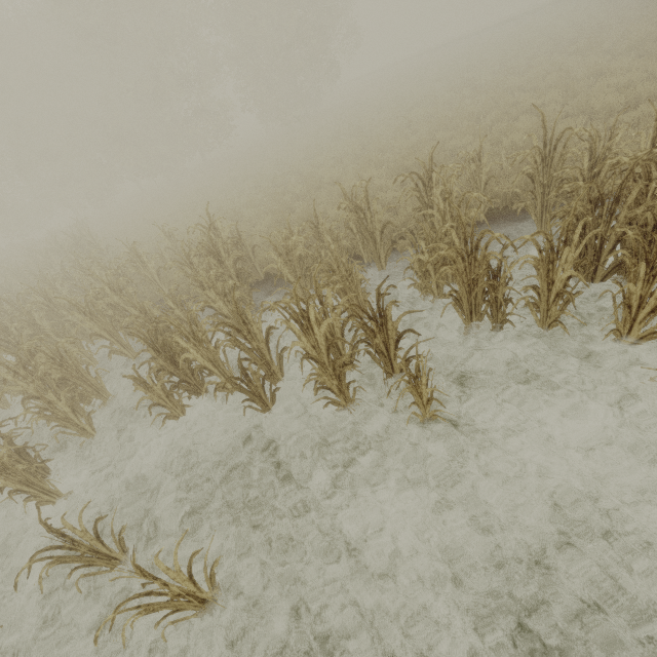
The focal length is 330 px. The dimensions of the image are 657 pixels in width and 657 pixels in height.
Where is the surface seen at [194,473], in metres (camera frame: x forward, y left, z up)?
(4.81, 1.96, -2.13)

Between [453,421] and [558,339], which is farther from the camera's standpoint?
[558,339]

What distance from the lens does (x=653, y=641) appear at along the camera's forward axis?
2457 mm

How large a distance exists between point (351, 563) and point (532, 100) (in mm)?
12867

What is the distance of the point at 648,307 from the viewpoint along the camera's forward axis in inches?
137

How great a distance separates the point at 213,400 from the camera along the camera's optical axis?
5.81 metres

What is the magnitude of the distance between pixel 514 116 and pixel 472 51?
20.0 m

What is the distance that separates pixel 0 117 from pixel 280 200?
24.8 m

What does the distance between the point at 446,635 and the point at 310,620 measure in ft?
4.10

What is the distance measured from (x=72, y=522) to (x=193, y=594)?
3109 mm

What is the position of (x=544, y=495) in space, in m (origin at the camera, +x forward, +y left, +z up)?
(3.29, -2.17, -1.67)

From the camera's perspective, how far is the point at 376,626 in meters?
3.00

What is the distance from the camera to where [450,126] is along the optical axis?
11742 mm

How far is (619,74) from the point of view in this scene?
9492mm

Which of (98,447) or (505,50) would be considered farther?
(505,50)

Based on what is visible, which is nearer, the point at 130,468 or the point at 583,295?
the point at 583,295

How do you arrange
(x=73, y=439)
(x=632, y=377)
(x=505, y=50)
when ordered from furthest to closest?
(x=505, y=50)
(x=73, y=439)
(x=632, y=377)

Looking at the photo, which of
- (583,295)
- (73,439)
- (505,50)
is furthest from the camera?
(505,50)

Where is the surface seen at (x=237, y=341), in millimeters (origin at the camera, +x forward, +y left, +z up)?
(4574, 1265, -179)

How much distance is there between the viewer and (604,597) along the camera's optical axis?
8.82ft

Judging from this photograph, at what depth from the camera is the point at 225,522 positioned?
4141 millimetres

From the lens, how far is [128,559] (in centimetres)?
403
